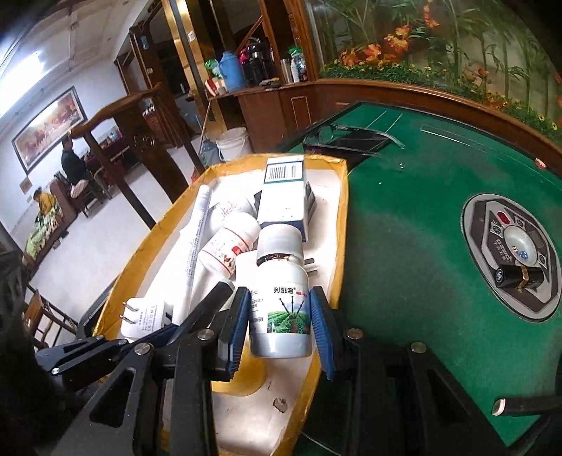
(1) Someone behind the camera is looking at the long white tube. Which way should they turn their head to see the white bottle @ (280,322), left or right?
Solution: right
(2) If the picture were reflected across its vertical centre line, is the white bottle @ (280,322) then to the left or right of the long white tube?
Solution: left
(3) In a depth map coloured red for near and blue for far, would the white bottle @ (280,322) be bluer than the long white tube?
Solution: no
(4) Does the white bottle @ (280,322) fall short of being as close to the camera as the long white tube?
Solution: no
